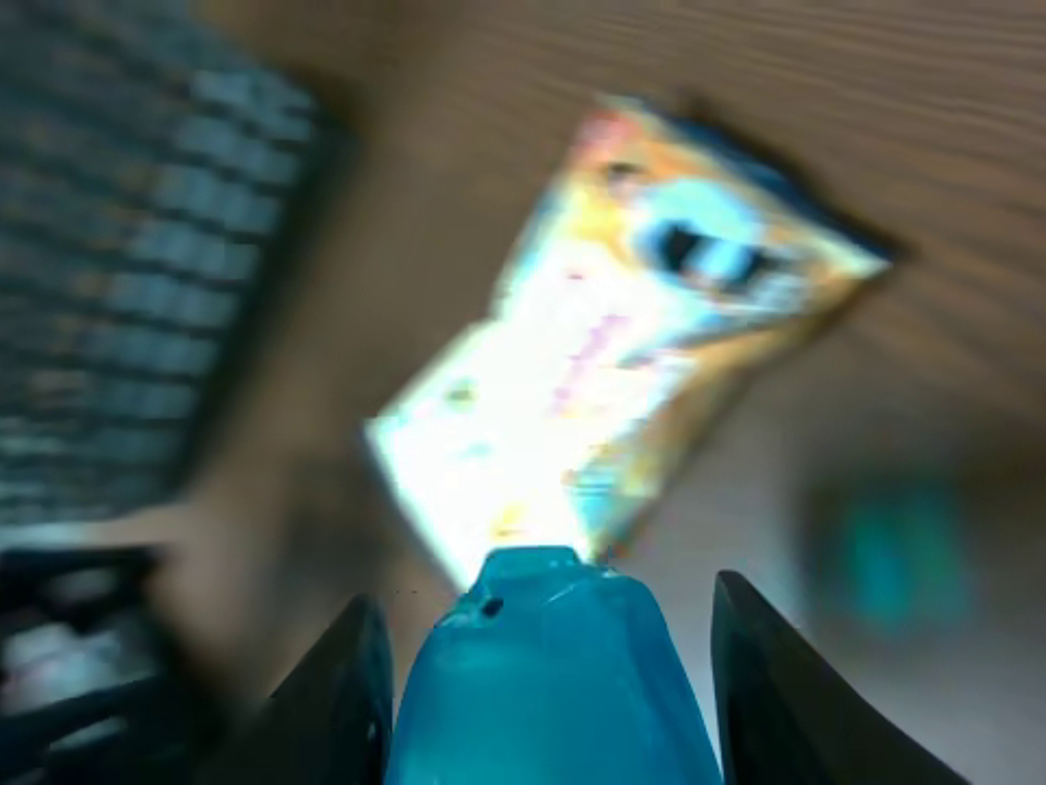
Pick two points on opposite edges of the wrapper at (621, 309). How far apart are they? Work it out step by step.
Actual size ~ 21.7 cm
Endpoints: (414, 521), (763, 164)
Apparent size = sqrt((763 - 414)**2 + (521 - 164)**2) = 499 px
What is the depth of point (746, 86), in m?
0.301
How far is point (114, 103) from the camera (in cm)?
38.6
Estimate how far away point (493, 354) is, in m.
0.322
